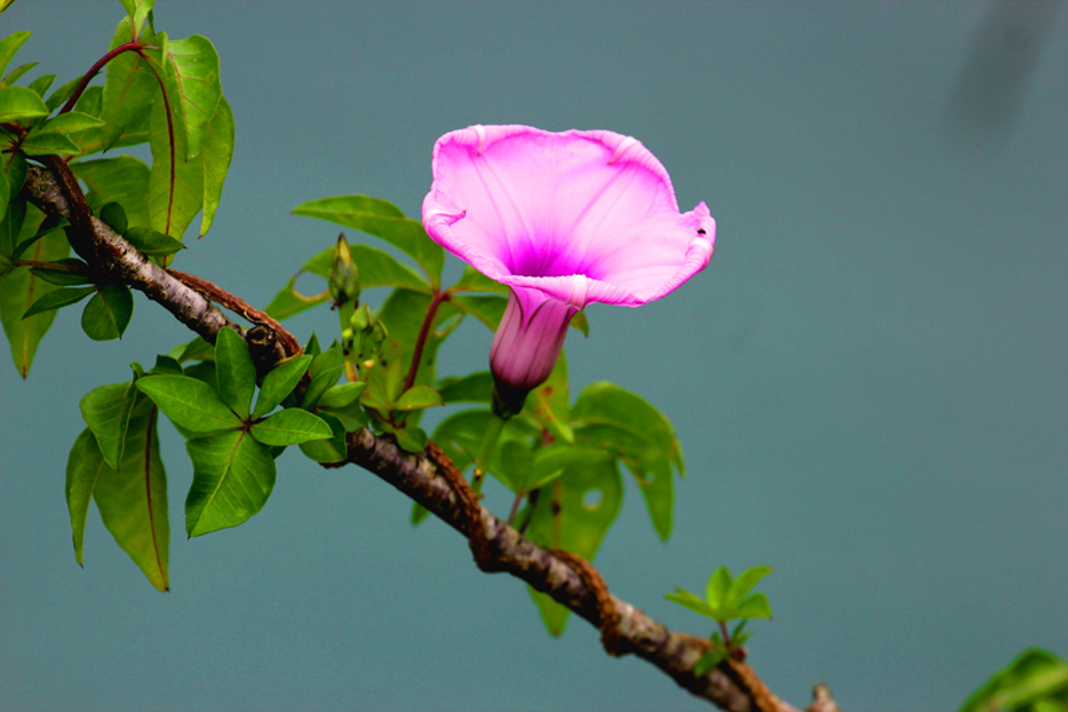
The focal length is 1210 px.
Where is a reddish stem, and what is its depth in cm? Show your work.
Position in the image: (425, 335)
Edges: (405, 389), (441, 291)
Span in the image = √((441 - 405)² + (389 - 291)²) = 104 px
Actual span ≈ 2.9 cm
Distance = focal length · actual span / span in the image = 1210 · 2.9 / 104 = 33.7 cm
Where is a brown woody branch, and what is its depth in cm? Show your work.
Position in the image: (124, 257)
Edges: (28, 176), (277, 361)
Span in the image = √((277 - 28)² + (361 - 176)²) = 310 px
Actual span ≈ 6.9 cm
Distance = focal length · actual span / span in the image = 1210 · 6.9 / 310 = 26.9 cm
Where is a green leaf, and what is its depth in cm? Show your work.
Position in the image: (172, 166)
Edges: (162, 35), (178, 238)
Span in the image = √((178 - 162)² + (238 - 35)²) = 204 px
Actual span ≈ 4.7 cm
Distance = focal length · actual span / span in the image = 1210 · 4.7 / 204 = 27.9 cm
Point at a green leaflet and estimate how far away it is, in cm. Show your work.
Position in the image: (139, 501)
Edges: (132, 418), (154, 585)
Span in the image = √((154 - 132)² + (585 - 418)²) = 168 px
Actual span ≈ 4.2 cm
Distance = focal length · actual span / span in the image = 1210 · 4.2 / 168 = 30.2 cm
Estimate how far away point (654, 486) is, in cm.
38.4
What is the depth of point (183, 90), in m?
0.256
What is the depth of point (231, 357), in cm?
27.3
